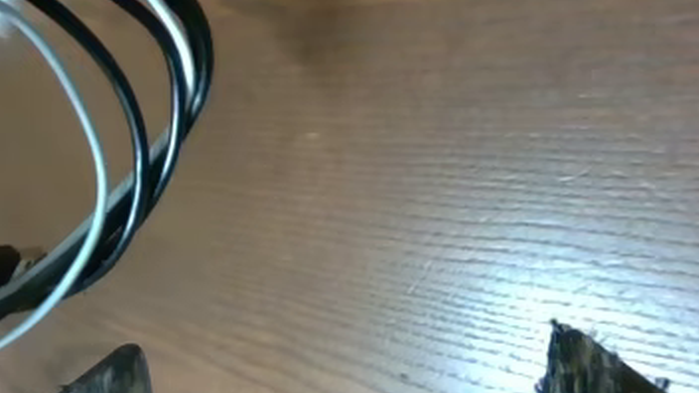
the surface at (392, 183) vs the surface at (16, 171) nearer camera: surface at (392, 183)
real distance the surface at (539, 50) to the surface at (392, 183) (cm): 7.6
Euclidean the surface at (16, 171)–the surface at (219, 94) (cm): 18.3
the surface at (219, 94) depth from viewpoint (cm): 29.8
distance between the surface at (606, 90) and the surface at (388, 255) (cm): 10.6
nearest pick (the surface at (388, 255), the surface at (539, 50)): surface at (539, 50)
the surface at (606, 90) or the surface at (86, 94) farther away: surface at (86, 94)
